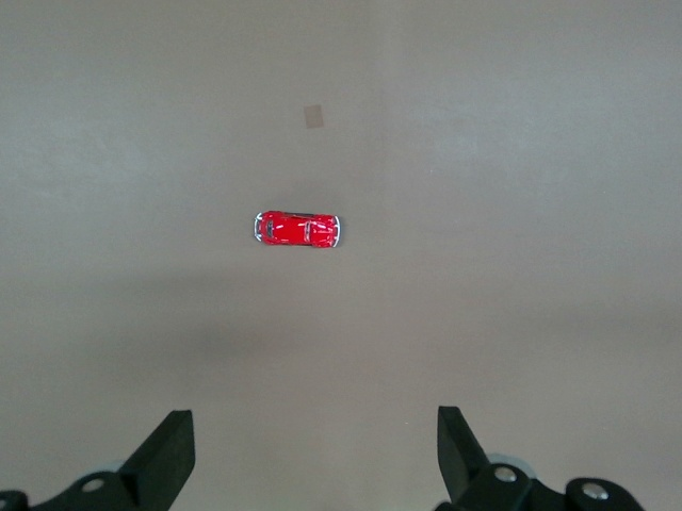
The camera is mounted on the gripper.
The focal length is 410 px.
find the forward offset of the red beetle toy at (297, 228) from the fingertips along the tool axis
Approx. 40.0 centimetres.
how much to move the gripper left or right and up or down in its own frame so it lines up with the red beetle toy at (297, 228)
Go 5.3 centimetres left and 7.0 centimetres up.
